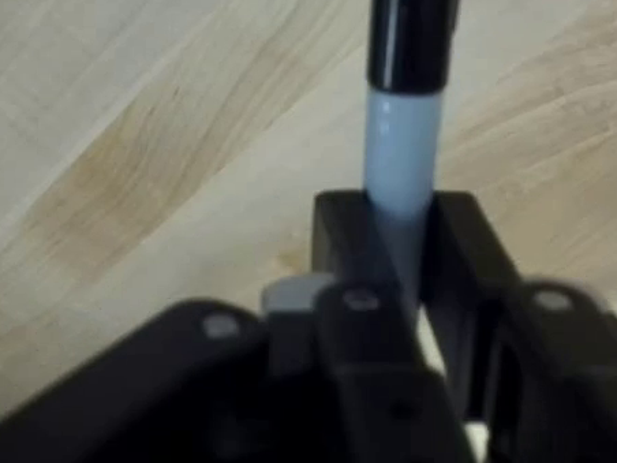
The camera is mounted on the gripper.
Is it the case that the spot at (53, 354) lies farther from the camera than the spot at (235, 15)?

Yes.

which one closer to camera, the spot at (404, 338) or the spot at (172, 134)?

The spot at (404, 338), by the look of it.

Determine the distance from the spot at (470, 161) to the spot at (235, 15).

99 millimetres

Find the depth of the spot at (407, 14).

I'd say 144 millimetres.

